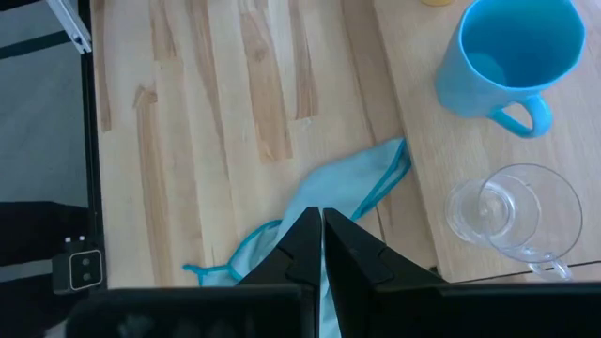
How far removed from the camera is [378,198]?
36.3 cm

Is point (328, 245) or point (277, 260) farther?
point (328, 245)

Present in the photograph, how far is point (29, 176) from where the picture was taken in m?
1.354

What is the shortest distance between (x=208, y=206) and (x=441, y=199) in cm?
27.7

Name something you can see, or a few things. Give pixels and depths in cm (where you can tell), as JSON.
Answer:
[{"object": "cloth", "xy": [322, 189], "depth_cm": 35.9}, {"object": "clear glass cup", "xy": [512, 211]}, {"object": "mug", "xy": [512, 56], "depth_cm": 28.3}]

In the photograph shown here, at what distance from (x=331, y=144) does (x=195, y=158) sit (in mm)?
180

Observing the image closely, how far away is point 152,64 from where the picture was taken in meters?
0.438

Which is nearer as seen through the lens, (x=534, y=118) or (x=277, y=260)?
(x=277, y=260)

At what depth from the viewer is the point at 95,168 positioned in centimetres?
42.9

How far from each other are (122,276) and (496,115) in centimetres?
47.5

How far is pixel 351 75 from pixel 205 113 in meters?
0.201

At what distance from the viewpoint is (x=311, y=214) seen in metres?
0.099

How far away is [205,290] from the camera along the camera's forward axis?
3.6 centimetres

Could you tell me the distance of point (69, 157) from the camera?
1336mm

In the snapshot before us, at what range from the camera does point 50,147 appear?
4.446 ft

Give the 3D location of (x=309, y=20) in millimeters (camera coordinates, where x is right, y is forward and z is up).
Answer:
(14, 410, 199)

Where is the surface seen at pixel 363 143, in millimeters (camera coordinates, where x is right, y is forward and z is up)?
(80, 377, 30)

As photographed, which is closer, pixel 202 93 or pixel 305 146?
pixel 305 146
